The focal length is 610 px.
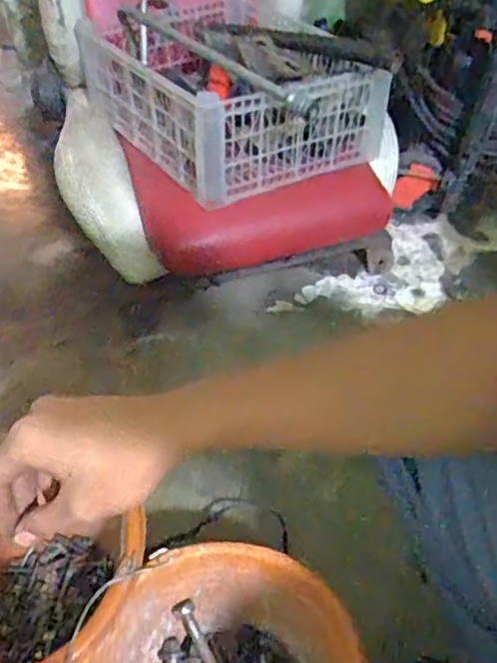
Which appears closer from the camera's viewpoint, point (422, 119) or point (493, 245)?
point (422, 119)

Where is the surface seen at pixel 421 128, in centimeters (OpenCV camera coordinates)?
(30.2, -35.3, 108.4)

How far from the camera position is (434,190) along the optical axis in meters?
1.189

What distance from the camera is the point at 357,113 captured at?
2.996 feet

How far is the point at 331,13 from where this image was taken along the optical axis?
165.6 cm

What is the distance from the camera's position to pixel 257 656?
63.4cm

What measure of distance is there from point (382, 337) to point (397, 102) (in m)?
0.390

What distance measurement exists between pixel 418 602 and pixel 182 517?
30.1 cm

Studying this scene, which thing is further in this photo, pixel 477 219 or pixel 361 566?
pixel 477 219

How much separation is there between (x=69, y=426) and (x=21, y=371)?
0.680 metres

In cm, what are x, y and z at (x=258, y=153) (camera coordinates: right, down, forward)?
(1.5, -24.5, 85.5)

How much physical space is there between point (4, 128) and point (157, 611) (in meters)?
1.119

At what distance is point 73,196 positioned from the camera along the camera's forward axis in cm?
88.1

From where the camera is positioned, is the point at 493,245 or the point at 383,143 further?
the point at 493,245

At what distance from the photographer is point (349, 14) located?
1.544 meters

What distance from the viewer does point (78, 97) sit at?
1.091 metres

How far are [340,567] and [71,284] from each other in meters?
0.656

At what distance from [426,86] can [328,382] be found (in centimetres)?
51.6

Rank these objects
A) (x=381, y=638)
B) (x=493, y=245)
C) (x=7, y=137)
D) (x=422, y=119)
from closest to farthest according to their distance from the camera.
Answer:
(x=381, y=638), (x=422, y=119), (x=493, y=245), (x=7, y=137)

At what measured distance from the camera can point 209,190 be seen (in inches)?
33.11

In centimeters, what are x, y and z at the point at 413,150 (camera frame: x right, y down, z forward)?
(29.6, -32.4, 111.3)

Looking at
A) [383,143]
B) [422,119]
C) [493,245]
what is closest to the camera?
[383,143]

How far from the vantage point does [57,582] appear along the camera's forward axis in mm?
698
